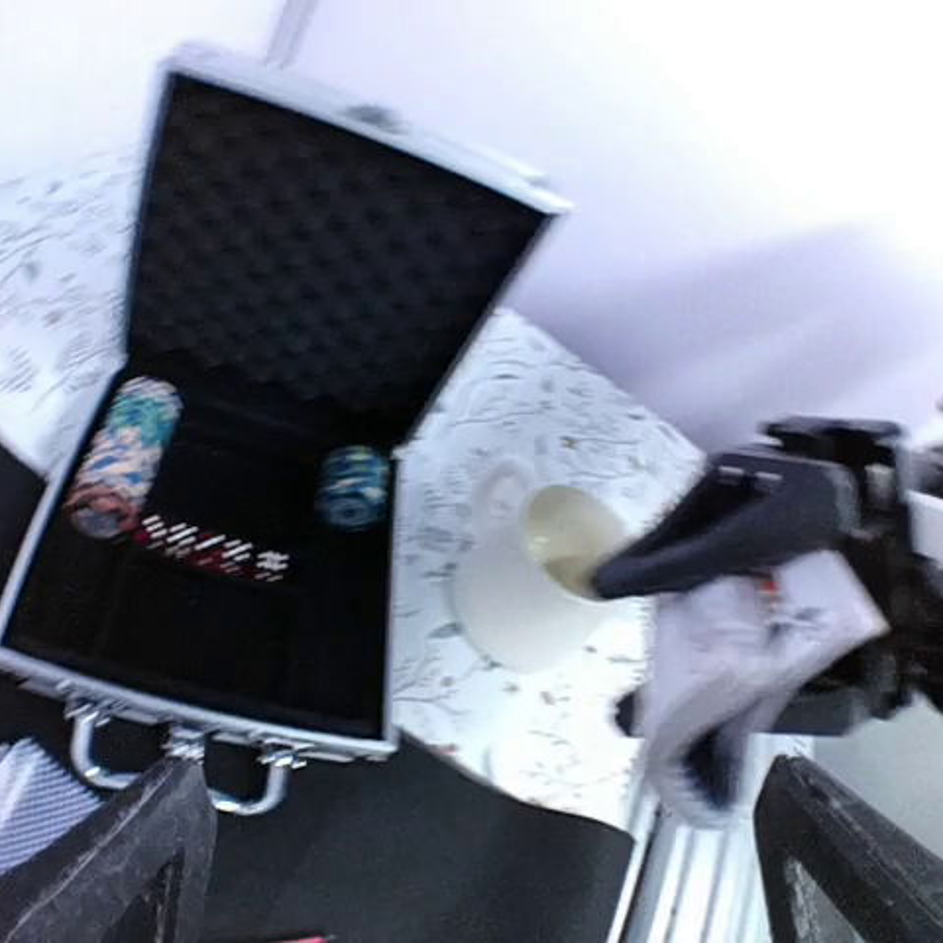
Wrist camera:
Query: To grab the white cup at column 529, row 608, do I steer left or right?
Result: right
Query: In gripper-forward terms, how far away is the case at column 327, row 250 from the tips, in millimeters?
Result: around 290 mm
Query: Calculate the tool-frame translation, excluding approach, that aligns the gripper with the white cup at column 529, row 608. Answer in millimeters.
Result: right 26 mm and down 149 mm
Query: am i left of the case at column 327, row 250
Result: no
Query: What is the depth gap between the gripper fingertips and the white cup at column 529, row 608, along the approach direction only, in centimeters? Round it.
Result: around 24 cm
